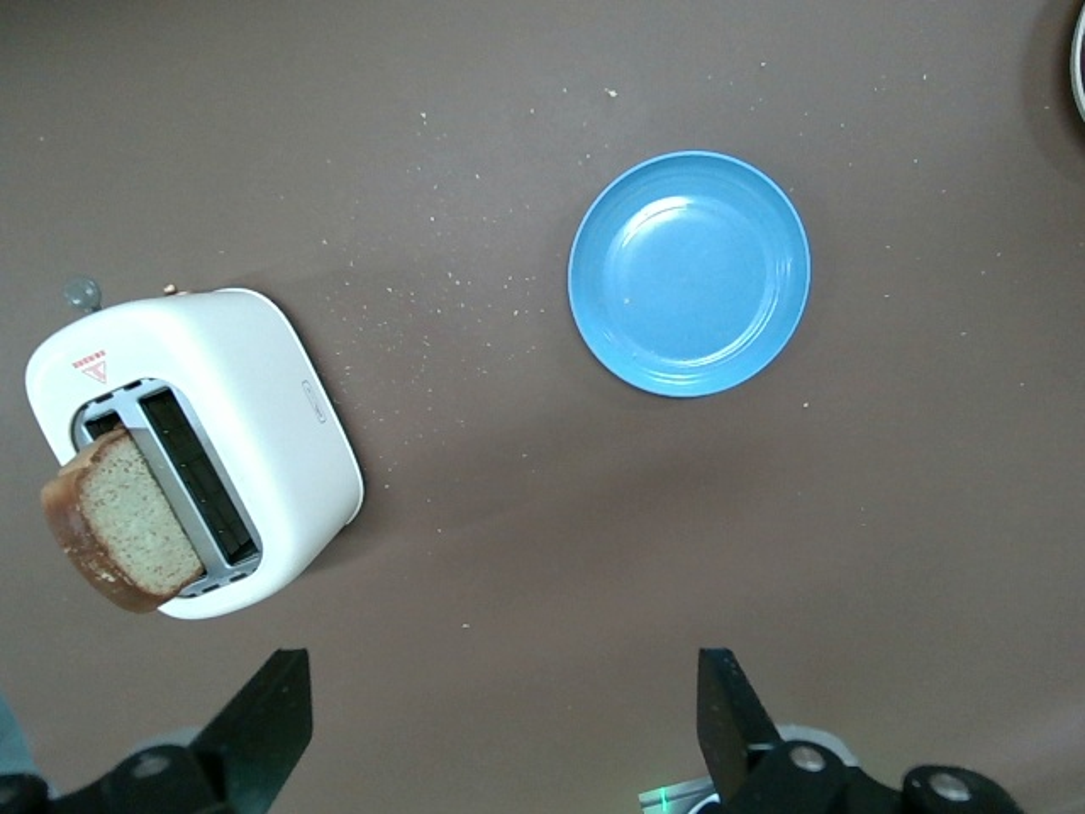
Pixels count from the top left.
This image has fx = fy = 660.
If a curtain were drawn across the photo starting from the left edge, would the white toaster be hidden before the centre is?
Yes.
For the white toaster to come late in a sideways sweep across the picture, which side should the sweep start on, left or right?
Right.
